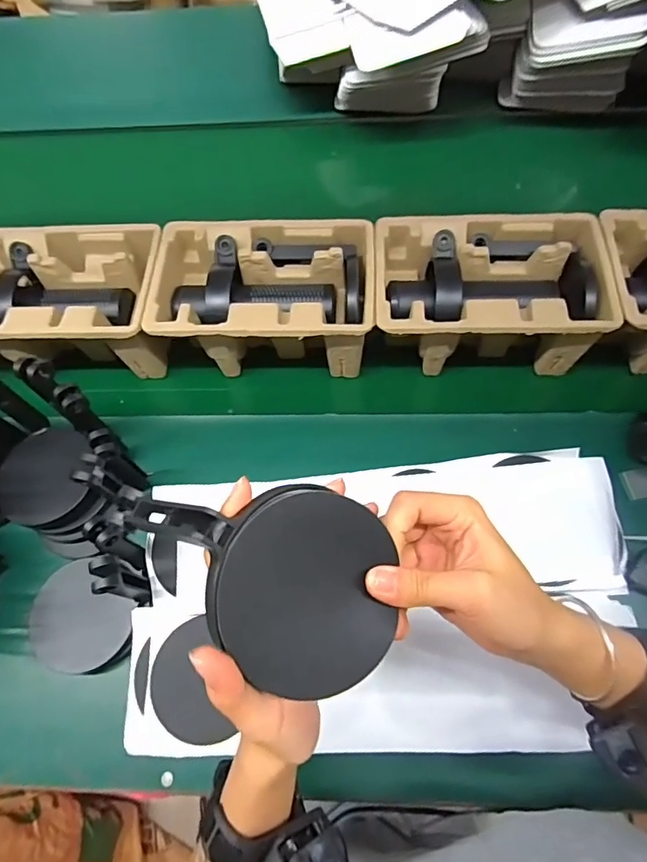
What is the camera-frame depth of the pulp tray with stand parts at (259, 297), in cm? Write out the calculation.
Edge pixels: (147, 299), (375, 297)
Actual size across the line of sight ≈ 25.1 cm
Apparent size = sqrt((375 - 147)^2 + (299 - 297)^2) = 228 px
Focal length ≈ 490 px
Depth = focal length * actual size / apparent size = 490 * 25.1 / 228 = 53.9 cm
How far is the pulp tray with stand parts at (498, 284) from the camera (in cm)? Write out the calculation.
Edge pixels: (375, 293), (617, 293)
Actual size across the line of sight ≈ 25.8 cm
Apparent size = 617 - 375 = 242 px
Depth = focal length * actual size / apparent size = 490 * 25.8 / 242 = 52.2 cm
